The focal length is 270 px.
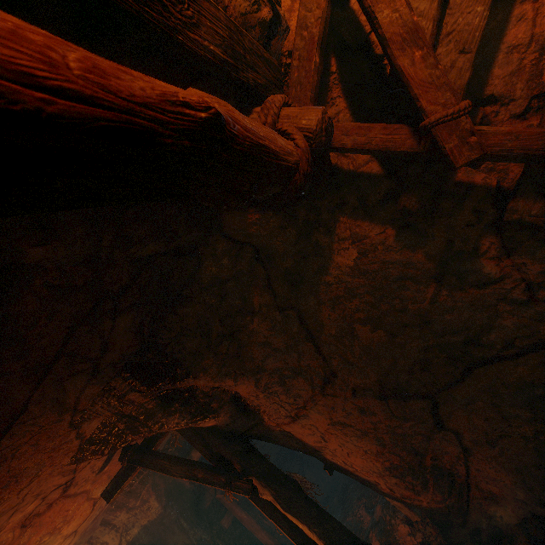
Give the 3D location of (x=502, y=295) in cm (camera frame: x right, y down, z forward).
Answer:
(190, 19, 224)

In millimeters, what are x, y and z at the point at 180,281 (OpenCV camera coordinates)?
(-963, 94, 2865)

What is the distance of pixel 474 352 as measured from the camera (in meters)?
2.55

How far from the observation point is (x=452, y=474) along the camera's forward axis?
3289mm

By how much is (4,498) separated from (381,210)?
426 cm

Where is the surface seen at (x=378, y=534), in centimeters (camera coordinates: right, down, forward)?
(195, 482, 501)

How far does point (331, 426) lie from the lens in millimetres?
3264

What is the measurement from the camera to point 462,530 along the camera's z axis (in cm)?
337

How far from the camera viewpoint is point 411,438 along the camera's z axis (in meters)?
3.13

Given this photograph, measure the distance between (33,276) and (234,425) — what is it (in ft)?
10.8

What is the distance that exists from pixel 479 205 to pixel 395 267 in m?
0.79

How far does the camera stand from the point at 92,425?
2.94 m

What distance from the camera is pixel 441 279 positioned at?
2.45 metres

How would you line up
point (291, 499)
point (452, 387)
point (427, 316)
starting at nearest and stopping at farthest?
point (427, 316) < point (452, 387) < point (291, 499)

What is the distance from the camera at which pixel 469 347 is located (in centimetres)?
256

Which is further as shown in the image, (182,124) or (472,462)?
(472,462)

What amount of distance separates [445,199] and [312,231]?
1.14 metres

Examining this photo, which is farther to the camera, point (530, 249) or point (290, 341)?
point (290, 341)

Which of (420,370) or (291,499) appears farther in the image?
(291,499)

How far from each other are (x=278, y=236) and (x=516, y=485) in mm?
3690

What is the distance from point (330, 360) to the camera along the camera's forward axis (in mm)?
3102

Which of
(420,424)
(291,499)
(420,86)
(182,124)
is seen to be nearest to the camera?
(182,124)

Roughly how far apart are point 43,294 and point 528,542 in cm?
523
